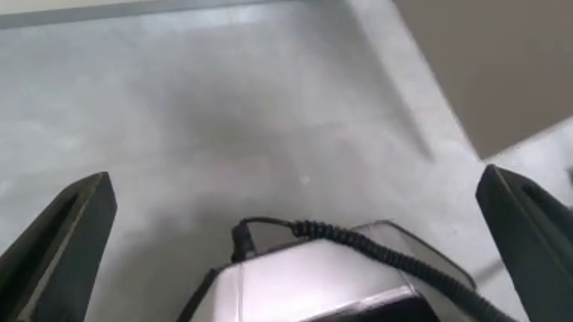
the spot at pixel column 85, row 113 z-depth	812 mm
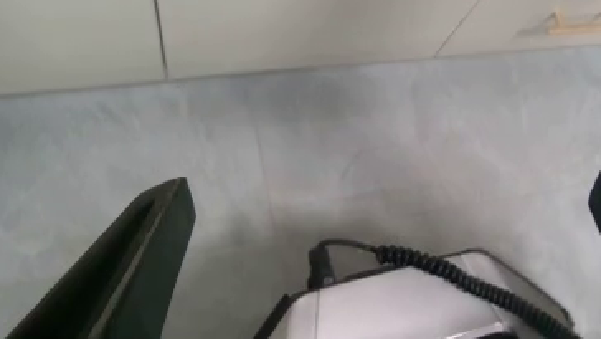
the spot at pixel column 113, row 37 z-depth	620 mm
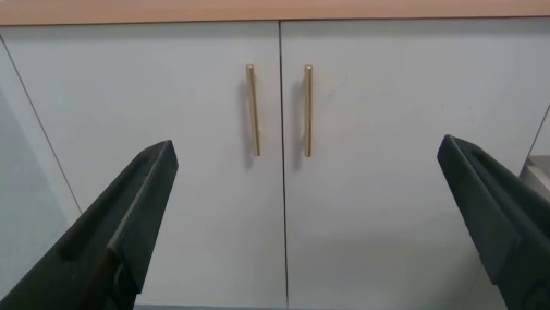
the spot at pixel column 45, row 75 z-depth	526 mm
